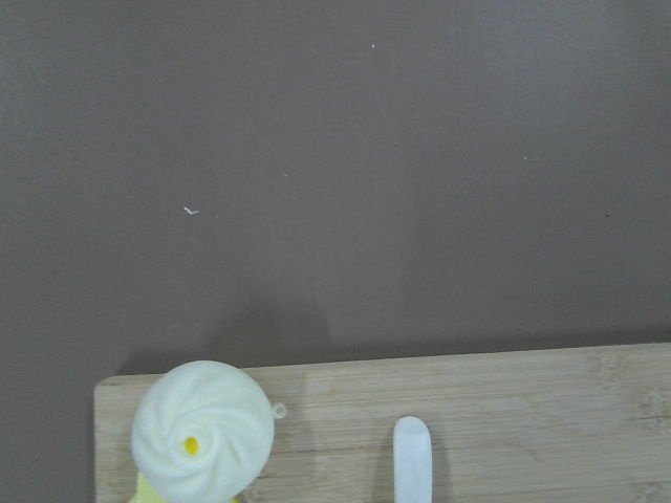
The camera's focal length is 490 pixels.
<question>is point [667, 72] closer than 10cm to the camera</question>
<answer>No</answer>
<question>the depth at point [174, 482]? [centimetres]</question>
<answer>19.1cm</answer>
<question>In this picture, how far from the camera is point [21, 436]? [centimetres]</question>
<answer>24.1cm</answer>
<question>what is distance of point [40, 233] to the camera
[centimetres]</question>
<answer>24.9cm</answer>
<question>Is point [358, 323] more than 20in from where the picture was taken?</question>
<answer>No</answer>
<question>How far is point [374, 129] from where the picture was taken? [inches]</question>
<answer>10.2in</answer>
